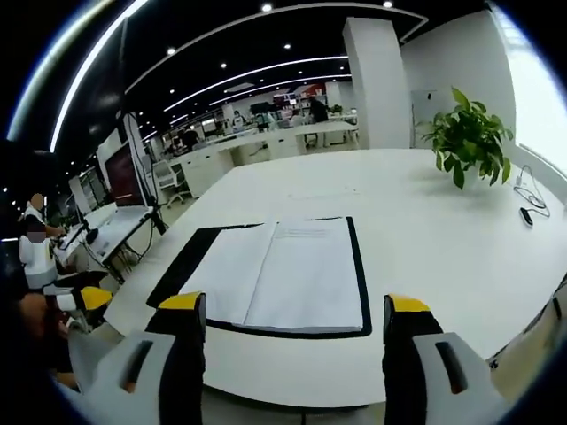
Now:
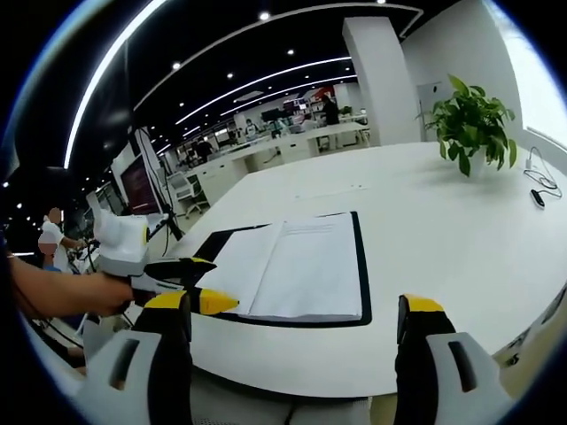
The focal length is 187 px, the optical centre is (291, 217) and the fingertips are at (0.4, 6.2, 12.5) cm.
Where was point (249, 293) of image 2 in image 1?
[243, 300]
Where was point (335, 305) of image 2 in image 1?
[336, 317]
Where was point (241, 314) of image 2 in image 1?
[235, 323]
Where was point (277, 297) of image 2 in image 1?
[275, 305]
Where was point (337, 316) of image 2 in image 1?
[338, 328]
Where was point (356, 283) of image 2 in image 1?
[355, 293]
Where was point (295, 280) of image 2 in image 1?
[292, 288]
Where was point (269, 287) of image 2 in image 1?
[265, 294]
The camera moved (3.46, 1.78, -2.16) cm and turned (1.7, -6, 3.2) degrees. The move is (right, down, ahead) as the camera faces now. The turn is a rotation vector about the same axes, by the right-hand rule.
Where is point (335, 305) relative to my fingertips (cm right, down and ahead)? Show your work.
Match in image 1: (336, 317)
Lens distortion: too large to triangulate
Estimated depth ~ 25.7 cm
Right of the camera ~ 6.8 cm
Down from the camera ~ 13.5 cm
From the fingertips = (right, down, depth) - fingertips = (6.8, 13.5, 25.7) - (0.4, 6.2, 12.5) = (6.4, 7.3, 13.2) cm
Between the fingers? no
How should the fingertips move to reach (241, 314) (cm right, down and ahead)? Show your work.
Match in image 1: (235, 323)
Lens distortion: noticeable, but triangulation still works here
With the camera's turn undone = (235, 323) rotated by (-1.7, 6, -3.2) degrees = (261, 330)
Disparity in x = 261 - 241 = 20 px
Pixels from centre = 261 - 291 = -30 px
Depth = (focal length * move right - pixels from centre * move ahead) / disparity = (187 * 3.46 - (-30) * (-2.16)) / 20 = (647.02 - 64.8) / 20 = 582.22 / 20 = 29.1 cm
Right of the camera ~ -8.8 cm
Down from the camera ~ 17.3 cm
From the fingertips = (right, down, depth) - fingertips = (-8.8, 17.3, 29.1) - (0.4, 6.2, 12.5) = (-9.2, 11.1, 16.6) cm
Between the fingers? no
